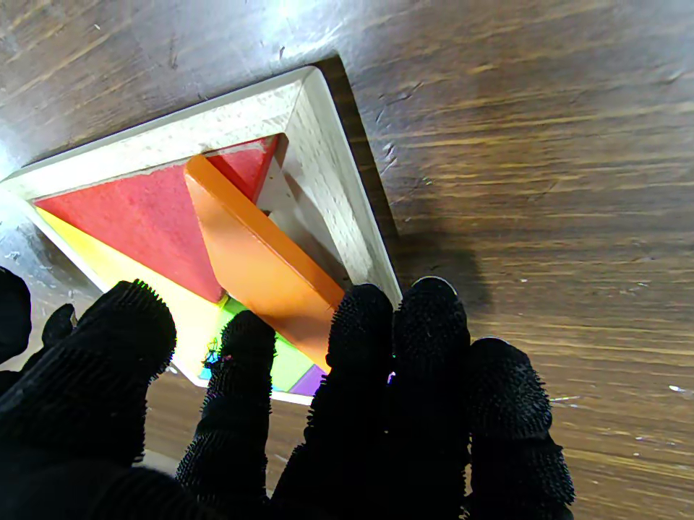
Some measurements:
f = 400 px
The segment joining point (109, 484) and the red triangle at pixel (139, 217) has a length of 117 millimeters.
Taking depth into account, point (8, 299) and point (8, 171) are 71 millimeters apart.
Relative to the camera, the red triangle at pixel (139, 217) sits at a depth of 143 millimeters.
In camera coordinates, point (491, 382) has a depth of 81 millimeters.
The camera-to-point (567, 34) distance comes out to 79 millimeters.
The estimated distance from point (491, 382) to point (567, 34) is 68 millimeters.
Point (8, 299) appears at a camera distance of 192 millimeters.
